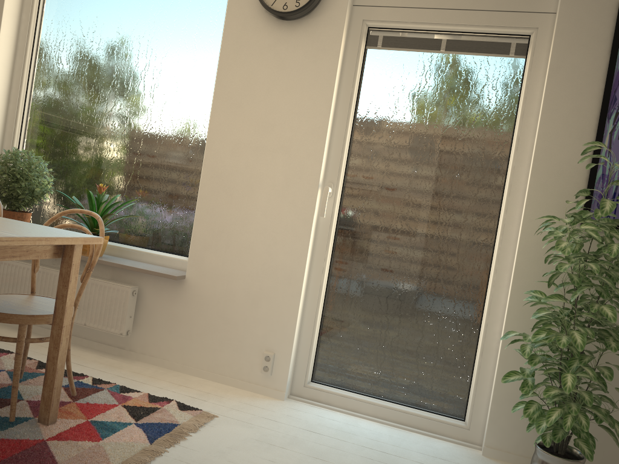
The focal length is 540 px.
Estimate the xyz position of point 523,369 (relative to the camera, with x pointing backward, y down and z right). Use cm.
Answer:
(-206, 54, 83)

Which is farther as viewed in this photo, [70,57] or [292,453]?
[70,57]

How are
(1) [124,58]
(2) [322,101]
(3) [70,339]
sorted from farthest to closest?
1. (1) [124,58]
2. (2) [322,101]
3. (3) [70,339]

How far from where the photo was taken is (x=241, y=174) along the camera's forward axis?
112 inches

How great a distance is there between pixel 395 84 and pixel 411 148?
0.35m

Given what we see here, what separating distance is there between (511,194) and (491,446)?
1.17 m

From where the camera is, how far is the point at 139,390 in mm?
2586

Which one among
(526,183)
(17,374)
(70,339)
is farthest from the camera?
(526,183)

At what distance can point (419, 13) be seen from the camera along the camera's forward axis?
8.78 feet

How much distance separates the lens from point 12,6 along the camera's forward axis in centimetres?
342

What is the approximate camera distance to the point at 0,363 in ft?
8.60

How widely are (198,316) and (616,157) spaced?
2.17 m

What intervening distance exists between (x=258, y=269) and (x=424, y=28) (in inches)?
58.5

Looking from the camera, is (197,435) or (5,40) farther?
(5,40)

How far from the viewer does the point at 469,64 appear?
2.63 m

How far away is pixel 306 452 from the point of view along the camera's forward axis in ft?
7.23

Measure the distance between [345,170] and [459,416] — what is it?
4.44 ft

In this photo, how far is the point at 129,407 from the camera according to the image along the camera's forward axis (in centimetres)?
235

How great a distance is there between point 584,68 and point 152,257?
2454 millimetres

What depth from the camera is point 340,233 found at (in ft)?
9.22

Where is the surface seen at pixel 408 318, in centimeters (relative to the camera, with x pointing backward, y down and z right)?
(-270, 45, 50)

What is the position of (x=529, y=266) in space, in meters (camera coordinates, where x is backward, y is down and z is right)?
(-2.43, 0.18, 0.99)

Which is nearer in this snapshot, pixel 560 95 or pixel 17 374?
pixel 17 374
